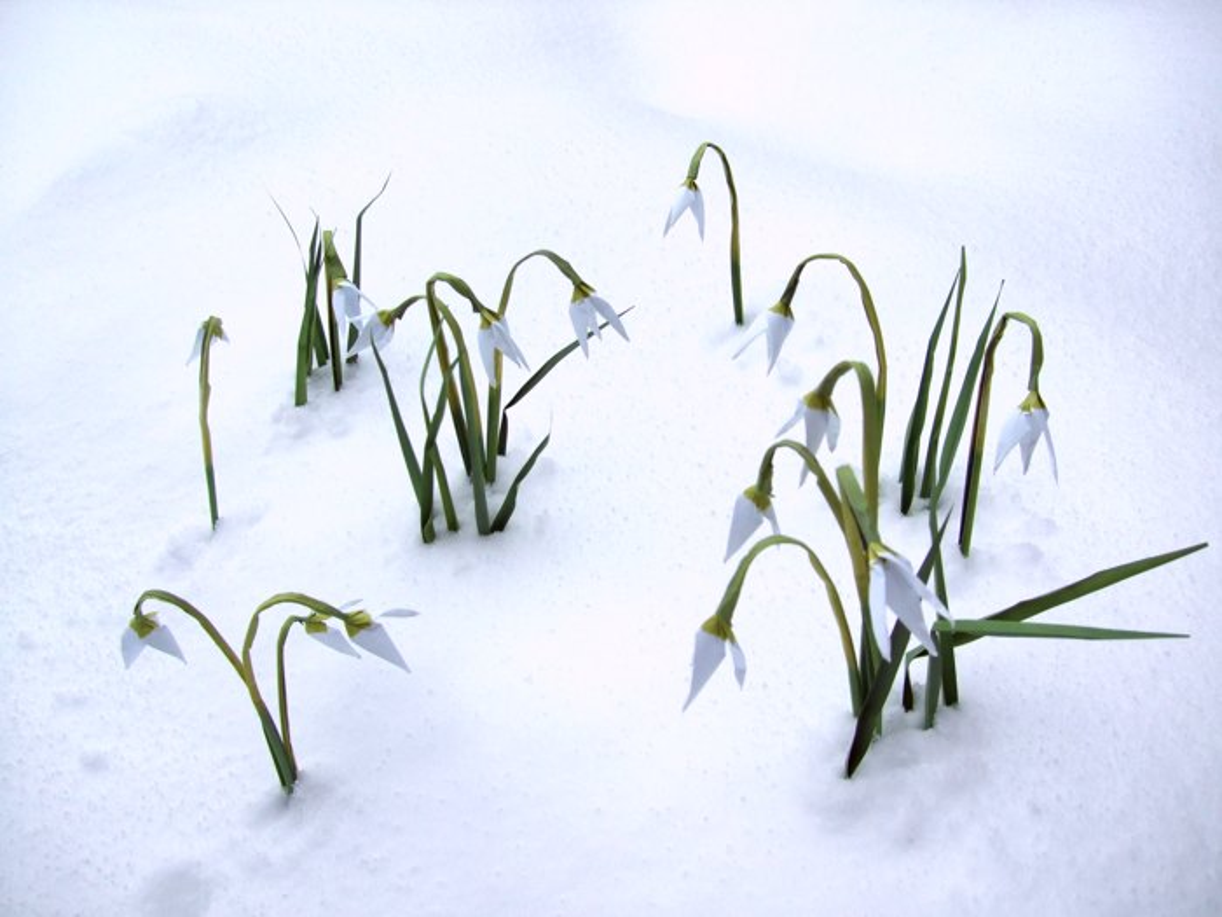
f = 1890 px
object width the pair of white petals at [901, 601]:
1.8 centimetres.
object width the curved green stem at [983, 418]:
2.4 centimetres.
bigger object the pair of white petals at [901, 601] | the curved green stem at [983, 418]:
The curved green stem.
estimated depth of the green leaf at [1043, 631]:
58.3 centimetres.
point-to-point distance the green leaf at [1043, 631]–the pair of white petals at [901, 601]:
8.8 centimetres.
